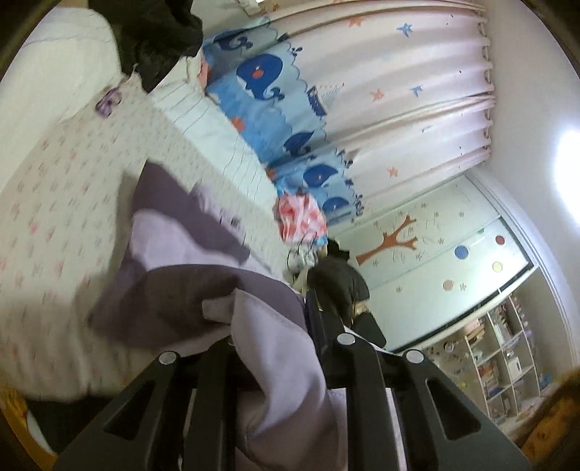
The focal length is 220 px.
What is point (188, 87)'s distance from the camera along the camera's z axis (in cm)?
64.8

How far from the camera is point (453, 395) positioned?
4.1cm

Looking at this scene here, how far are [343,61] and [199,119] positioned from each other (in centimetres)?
77.8

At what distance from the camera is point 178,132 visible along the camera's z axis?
0.582 meters

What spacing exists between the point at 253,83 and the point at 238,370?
44.72 inches

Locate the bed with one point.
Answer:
(54,203)

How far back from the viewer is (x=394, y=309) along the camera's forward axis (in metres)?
1.572

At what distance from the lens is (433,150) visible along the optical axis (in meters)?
1.368

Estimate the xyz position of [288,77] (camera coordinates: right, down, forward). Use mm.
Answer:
(-14, -798, 882)

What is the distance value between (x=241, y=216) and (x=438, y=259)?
160.2 centimetres

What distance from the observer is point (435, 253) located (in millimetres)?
1582

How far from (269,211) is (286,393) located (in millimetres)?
1050

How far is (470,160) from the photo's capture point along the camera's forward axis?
1486 mm

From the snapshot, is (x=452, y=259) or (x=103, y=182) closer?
(x=103, y=182)

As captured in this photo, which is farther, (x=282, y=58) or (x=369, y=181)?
(x=369, y=181)

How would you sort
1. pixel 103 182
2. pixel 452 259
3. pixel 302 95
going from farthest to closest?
pixel 452 259 → pixel 302 95 → pixel 103 182

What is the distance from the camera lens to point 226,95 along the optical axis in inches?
34.05

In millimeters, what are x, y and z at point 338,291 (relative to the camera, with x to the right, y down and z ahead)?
(181, 192, 829)
